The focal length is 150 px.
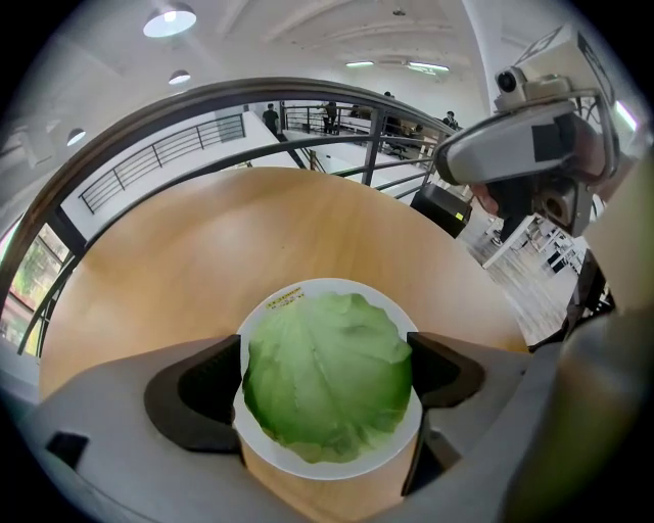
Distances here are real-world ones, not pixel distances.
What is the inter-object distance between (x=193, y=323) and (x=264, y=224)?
0.14 metres

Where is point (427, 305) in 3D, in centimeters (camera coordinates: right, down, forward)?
(10.2, 4.7, 13.5)

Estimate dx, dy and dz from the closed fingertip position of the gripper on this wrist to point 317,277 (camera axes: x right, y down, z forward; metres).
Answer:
(-0.017, -0.036, 0.042)

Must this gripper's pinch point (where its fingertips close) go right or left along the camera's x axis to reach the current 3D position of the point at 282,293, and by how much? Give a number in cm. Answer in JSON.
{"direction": "left", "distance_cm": 4.8}

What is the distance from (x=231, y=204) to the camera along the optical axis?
0.23 m

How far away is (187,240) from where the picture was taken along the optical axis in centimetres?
17.8

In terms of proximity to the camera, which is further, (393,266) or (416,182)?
(416,182)

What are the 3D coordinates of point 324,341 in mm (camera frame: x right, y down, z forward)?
(-1, 44, 78)

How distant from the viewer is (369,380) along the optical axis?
0.07 meters

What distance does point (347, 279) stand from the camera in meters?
0.15

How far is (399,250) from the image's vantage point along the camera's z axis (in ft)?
0.58

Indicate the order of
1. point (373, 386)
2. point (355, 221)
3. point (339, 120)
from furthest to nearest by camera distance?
point (339, 120), point (355, 221), point (373, 386)

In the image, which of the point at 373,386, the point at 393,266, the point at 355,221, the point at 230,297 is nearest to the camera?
the point at 373,386

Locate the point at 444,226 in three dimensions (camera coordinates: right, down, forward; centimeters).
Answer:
(73.2, -21.0, 80.8)

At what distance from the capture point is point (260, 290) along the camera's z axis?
0.14 meters

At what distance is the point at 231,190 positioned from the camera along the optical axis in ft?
0.85

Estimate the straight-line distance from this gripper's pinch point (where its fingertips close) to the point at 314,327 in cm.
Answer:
3.4

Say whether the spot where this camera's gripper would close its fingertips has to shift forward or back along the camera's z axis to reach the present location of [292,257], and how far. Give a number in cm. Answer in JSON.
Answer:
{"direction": "forward", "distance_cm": 5.6}

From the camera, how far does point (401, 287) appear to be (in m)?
0.15

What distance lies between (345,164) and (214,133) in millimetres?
4458

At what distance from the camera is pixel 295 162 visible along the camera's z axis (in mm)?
3486

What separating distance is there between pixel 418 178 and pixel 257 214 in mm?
1788

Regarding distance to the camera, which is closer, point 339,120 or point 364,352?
point 364,352

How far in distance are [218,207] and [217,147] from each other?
5.76 m

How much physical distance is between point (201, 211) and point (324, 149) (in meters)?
4.92

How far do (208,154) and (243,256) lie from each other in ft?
19.47
